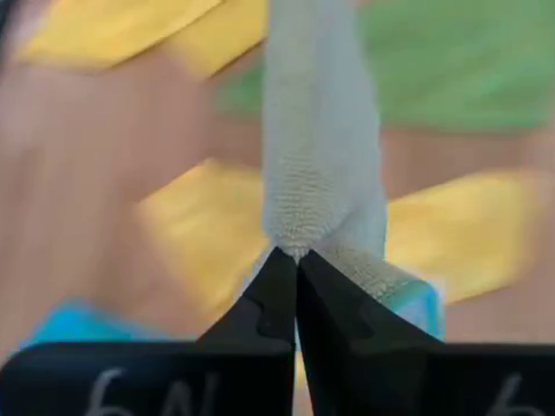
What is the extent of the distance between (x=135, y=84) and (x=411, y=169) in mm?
319

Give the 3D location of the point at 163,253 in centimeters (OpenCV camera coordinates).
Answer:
(-10.7, 4.3, 34.8)

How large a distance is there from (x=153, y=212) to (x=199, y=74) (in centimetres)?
17.4

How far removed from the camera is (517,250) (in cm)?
32.8

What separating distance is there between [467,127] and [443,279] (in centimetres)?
15.9

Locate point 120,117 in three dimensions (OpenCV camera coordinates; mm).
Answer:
(-177, -102, 416)

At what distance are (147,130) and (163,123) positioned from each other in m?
0.019

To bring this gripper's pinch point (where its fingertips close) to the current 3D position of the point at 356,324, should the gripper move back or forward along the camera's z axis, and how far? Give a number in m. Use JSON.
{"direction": "back", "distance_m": 0.044}

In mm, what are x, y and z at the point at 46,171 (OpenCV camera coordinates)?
(-251, -40, 396)

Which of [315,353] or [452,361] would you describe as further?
[315,353]

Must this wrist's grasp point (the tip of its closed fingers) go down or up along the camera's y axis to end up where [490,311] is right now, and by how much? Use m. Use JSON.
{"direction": "down", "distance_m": 0.066}

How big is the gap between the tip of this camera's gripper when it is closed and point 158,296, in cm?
25.8

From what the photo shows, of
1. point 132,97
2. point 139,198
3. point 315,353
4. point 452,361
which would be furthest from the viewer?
point 132,97

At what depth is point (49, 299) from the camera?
342 millimetres

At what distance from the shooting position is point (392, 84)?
1.312 ft

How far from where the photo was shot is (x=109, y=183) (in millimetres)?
385

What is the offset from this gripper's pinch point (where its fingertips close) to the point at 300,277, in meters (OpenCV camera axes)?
(0.000, -0.002, -0.020)

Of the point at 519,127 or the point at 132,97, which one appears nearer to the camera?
the point at 519,127

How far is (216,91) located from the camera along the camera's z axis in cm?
41.8

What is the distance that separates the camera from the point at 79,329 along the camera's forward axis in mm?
316

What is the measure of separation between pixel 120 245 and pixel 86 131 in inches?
5.87

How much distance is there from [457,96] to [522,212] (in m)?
0.130

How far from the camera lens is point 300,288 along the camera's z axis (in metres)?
0.089

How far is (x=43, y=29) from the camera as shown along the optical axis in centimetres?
47.5

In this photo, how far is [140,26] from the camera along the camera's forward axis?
0.461 meters

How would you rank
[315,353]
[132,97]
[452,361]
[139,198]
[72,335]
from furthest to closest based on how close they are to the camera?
[132,97] > [139,198] > [72,335] > [315,353] > [452,361]
